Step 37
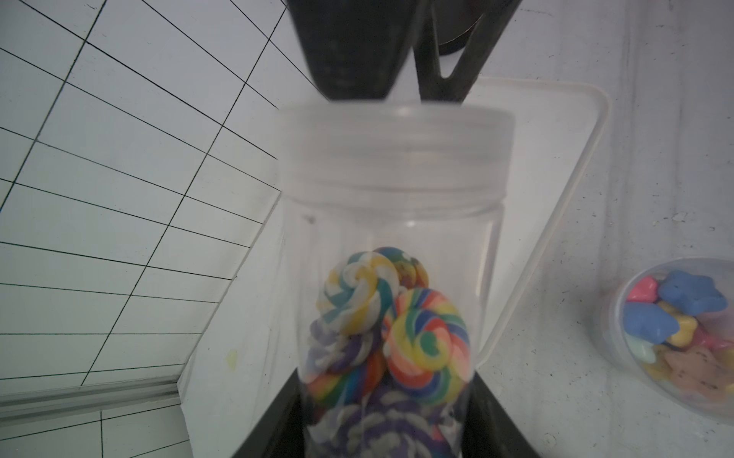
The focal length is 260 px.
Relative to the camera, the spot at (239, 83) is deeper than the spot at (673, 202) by 20.8 cm.
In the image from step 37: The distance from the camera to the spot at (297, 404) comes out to 6.9 cm.
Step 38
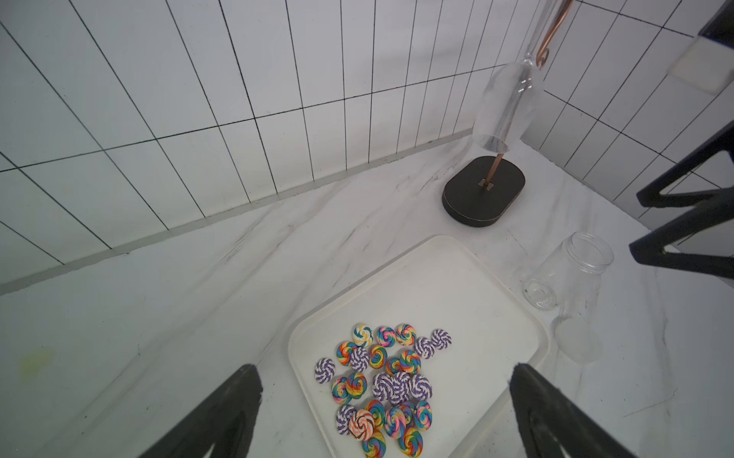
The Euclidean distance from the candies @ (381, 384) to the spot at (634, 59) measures 73.1 cm.
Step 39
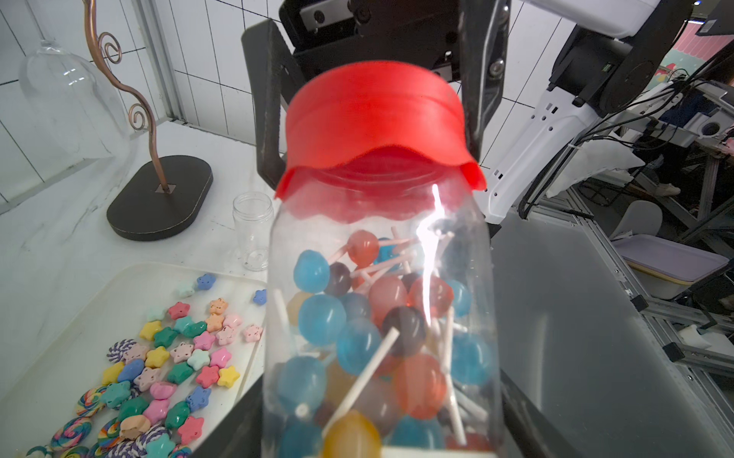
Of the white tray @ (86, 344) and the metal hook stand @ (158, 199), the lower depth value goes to the white tray.
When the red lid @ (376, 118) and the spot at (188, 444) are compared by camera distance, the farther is the spot at (188, 444).
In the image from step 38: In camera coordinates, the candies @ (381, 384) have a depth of 29.5 cm.
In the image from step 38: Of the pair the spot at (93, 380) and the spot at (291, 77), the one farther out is the spot at (291, 77).
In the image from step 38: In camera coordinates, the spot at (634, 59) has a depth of 51.1 cm.
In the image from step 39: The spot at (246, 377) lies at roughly 32.7 cm from the camera.
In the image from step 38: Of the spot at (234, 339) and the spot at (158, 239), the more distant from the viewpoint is the spot at (158, 239).
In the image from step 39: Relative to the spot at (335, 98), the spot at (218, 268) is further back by 35.4 cm.
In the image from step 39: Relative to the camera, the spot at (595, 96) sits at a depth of 31.5 cm.
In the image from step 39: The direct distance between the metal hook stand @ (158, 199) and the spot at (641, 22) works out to 70.2 cm.
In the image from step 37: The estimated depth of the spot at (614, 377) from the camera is 20.4 cm.
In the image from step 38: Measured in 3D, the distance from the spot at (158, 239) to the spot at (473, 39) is 67.1 cm.
